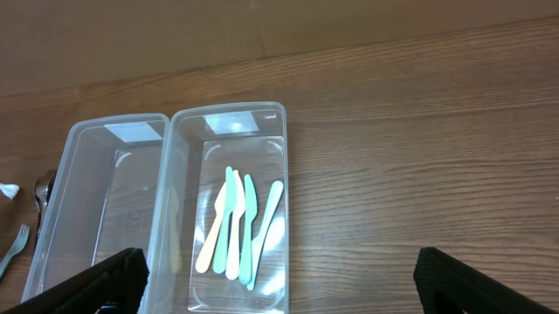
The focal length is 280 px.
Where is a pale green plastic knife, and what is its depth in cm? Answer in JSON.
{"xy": [220, 256], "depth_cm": 45.4}
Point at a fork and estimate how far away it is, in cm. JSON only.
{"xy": [20, 242], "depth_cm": 53.3}
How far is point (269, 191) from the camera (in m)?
0.484
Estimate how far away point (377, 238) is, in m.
0.426
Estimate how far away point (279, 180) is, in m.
0.488
